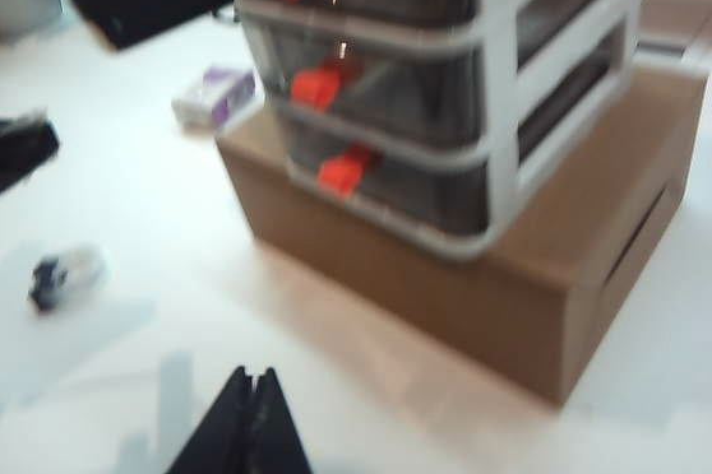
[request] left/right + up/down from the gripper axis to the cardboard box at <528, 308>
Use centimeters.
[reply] You'd move 10.6 cm to the right and 11.3 cm down.
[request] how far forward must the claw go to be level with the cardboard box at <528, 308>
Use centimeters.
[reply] Roughly 13.2 cm ahead of the tips.
